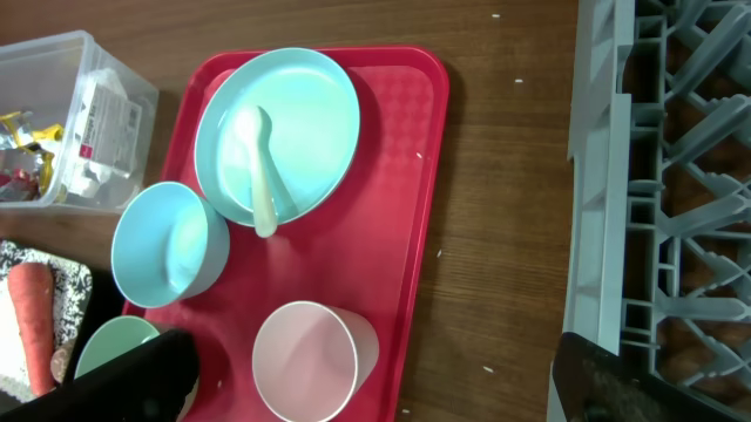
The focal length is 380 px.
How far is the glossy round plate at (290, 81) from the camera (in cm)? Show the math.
Physical size ≈ 18.5 cm
Edge pixels: (218, 211), (336, 64)
Size in the image = √((336 − 218)² + (211 − 64)²) = 189 px
Depth = focal length × physical size ÷ size in the image = 380 × 18.5 ÷ 189 = 37.2 cm
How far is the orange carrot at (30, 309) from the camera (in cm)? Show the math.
Physical size ≈ 14.0 cm
Edge pixels: (30, 263), (32, 391)
Size in the image = √((32 − 30)² + (391 − 263)²) = 128 px
Depth = focal length × physical size ÷ size in the image = 380 × 14.0 ÷ 128 = 41.6 cm
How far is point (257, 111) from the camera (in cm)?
39.7
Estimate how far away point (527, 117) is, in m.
0.32
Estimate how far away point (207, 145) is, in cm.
40.4
